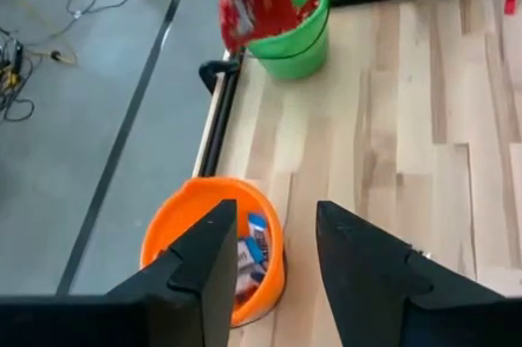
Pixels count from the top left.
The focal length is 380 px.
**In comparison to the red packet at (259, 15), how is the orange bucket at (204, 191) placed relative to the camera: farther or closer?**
farther

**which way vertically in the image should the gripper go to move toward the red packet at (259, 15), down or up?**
up

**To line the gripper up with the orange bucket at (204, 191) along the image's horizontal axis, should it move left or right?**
left

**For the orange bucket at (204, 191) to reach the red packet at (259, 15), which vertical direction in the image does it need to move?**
up

